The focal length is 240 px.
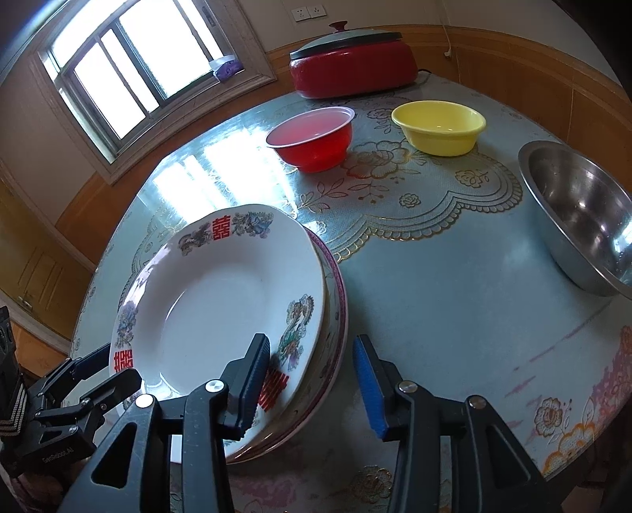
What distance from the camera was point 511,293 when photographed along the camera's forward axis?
0.13m

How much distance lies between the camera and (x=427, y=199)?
0.20 m

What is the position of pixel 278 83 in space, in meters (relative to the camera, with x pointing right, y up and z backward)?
(-0.179, 1.064, -1.020)

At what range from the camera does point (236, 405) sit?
71 mm

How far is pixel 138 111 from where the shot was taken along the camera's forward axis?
102.7 centimetres

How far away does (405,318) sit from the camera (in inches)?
6.03

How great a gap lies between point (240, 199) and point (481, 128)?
0.31 meters

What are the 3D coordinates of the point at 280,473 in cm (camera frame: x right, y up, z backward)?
(-2.0, -12.9, -11.9)

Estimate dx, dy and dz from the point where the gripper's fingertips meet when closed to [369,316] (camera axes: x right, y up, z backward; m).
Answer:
(0.039, 0.009, -0.033)

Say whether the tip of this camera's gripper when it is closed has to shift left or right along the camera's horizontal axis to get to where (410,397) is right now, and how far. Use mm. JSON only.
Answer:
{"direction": "right", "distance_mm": 33}

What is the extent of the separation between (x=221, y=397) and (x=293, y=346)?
0.162 feet

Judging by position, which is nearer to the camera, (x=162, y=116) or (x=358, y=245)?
(x=358, y=245)

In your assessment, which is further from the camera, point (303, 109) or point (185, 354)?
point (303, 109)

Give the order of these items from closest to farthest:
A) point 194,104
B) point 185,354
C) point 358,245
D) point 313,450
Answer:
point 313,450, point 185,354, point 358,245, point 194,104

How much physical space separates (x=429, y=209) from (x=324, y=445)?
0.20 metres

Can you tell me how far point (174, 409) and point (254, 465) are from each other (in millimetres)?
102

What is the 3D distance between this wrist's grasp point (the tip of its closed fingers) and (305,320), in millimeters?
17

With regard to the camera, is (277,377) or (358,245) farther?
(358,245)

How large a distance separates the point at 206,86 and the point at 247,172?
126.3 cm

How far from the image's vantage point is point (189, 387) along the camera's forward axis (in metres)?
0.15

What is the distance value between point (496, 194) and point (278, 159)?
0.30 metres

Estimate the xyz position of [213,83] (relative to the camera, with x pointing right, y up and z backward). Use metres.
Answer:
(-0.569, 1.116, -0.995)

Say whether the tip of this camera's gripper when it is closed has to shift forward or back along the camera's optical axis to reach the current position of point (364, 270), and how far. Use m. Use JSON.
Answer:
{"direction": "forward", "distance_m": 0.055}

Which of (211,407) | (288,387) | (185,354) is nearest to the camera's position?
(211,407)

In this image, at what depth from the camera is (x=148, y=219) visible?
1.356ft

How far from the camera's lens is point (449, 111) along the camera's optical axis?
22.9 centimetres

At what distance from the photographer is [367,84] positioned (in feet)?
1.29
